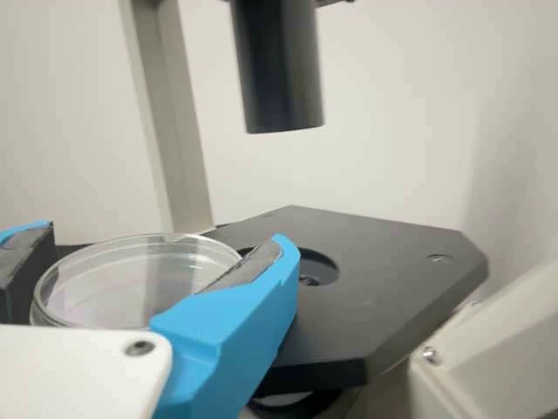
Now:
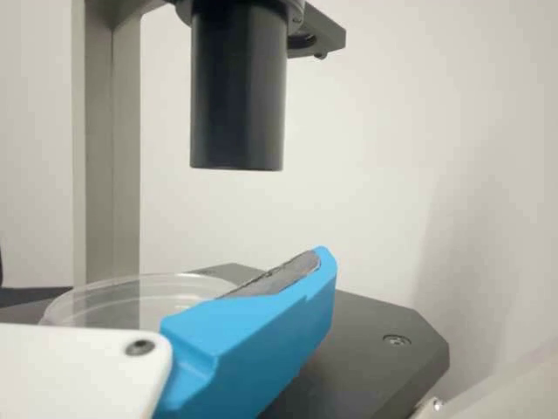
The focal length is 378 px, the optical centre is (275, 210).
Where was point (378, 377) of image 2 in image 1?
[420, 289]
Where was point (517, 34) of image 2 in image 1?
out of view
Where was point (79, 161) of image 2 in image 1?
[148, 136]
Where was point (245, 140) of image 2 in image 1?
[288, 103]
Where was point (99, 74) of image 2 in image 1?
[152, 54]
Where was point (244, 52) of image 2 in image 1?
[279, 25]
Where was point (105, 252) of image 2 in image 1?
[181, 210]
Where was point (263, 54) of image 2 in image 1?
[296, 23]
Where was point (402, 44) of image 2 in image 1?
out of view
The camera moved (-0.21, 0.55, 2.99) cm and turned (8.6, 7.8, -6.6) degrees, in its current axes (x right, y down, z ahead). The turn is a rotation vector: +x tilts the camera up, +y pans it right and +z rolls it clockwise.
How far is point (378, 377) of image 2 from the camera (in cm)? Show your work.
Same point in image 1: (420, 289)
Lens distortion: small
With the camera's turn undone = (420, 289) rotated by (-8.6, -7.8, 6.6) degrees = (356, 360)
Parallax in x = 356 - 378 = -22 px
Pixels from centre = 356 - 275 = 81 px
Depth = (focal length * move right - pixels from centre * move ahead) / parallax = (378 * (-0.21) - 81 * 2.99) / (-22) = (-79.38 - 242.19) / (-22) = -321.57 / (-22) = 14.6 cm
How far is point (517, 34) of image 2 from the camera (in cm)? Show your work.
Same point in image 1: out of view, so can't triangulate
Depth by eye ≈ 26.9 cm
